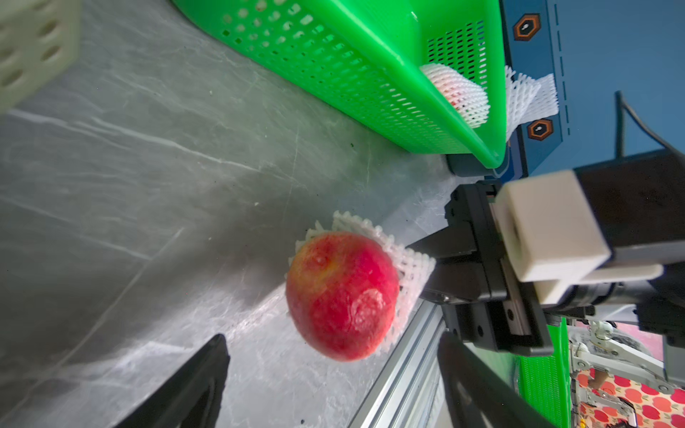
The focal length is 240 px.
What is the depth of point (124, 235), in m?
0.116
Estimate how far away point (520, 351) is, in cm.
13.6
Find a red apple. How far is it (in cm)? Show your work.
Pixel: (343, 281)
Endpoints: (287, 275), (394, 314)
Span in the image = √((394 − 287)² + (314 − 275)²) = 114 px
Actual span ≈ 5.3 cm
Depth = focal length × actual span / span in the image = 240 × 5.3 / 114 = 11.2 cm
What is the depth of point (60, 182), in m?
0.102
